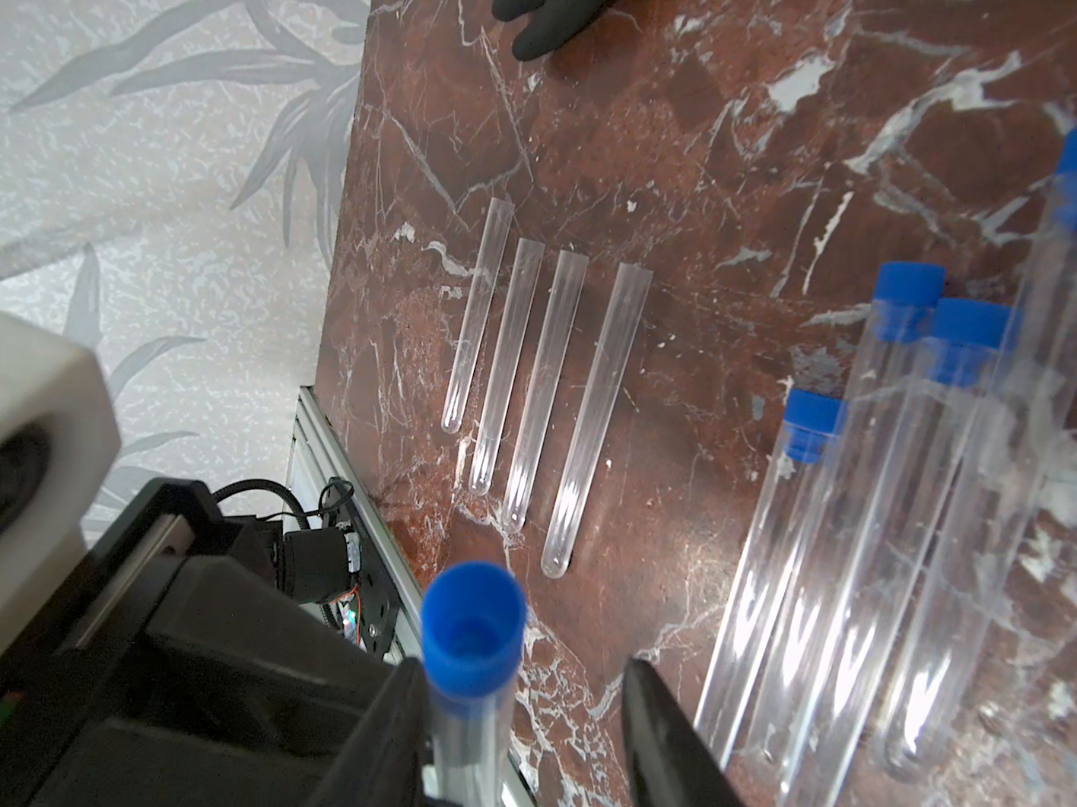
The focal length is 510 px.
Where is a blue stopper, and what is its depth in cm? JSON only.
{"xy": [472, 613], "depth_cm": 7.7}
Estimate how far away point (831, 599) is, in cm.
16.2
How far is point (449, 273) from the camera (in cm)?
38.4
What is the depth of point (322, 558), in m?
0.47
